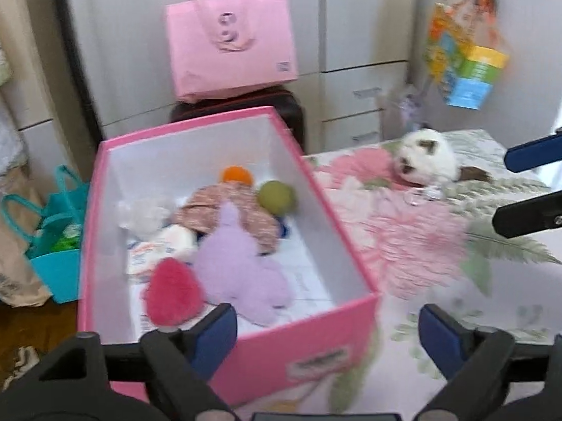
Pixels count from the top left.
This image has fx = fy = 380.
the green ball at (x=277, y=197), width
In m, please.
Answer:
Maybe 0.045 metres.
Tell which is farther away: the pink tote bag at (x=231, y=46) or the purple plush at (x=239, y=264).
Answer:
The pink tote bag is further away.
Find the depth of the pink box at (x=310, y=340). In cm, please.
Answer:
The depth is 24.4 centimetres.
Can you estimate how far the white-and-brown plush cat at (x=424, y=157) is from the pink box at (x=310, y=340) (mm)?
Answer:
It's about 303 millimetres.
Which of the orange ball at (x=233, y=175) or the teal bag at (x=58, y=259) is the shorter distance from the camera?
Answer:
The orange ball is nearer the lens.
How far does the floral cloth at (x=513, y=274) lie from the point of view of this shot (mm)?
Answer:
I'd estimate 394 millimetres.
